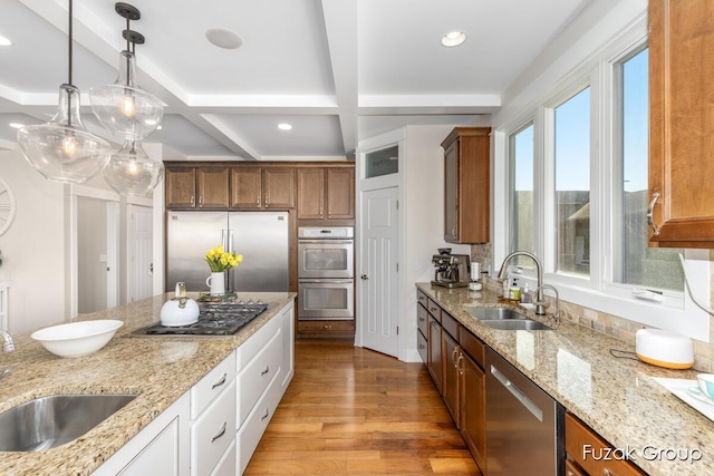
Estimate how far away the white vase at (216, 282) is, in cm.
263.5
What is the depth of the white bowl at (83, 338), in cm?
132.6
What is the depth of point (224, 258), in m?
2.605
